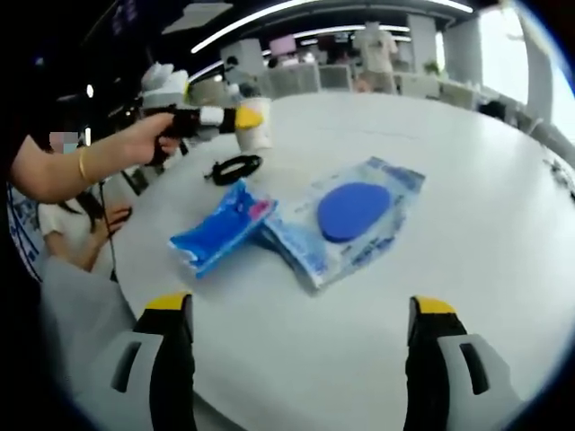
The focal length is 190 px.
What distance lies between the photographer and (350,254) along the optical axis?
0.19 m

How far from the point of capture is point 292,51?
243.0 cm

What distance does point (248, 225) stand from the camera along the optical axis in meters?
0.21

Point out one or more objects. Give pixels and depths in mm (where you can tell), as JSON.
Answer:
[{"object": "coiled black cable", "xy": [233, 168]}, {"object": "blue tissue pack", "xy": [218, 233], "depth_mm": 216}, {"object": "cup", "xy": [255, 135], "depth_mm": 261}]

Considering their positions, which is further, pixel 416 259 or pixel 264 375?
pixel 416 259

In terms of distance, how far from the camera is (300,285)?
0.18 metres

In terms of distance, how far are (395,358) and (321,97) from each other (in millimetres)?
984

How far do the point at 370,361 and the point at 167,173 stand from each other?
0.68 meters

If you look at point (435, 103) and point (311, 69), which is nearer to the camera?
point (435, 103)

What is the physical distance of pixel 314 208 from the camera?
0.25m

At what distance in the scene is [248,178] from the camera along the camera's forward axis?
13.97 inches

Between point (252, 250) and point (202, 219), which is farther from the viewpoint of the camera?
point (202, 219)

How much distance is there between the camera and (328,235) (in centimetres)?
20.9

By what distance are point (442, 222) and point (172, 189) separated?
55.7cm

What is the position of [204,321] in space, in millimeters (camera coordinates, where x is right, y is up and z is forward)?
(-100, -117, 166)

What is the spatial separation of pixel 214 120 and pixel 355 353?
293 millimetres

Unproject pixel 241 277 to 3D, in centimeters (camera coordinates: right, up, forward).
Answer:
(-6.2, -7.1, 20.2)

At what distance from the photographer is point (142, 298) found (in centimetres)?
19.3
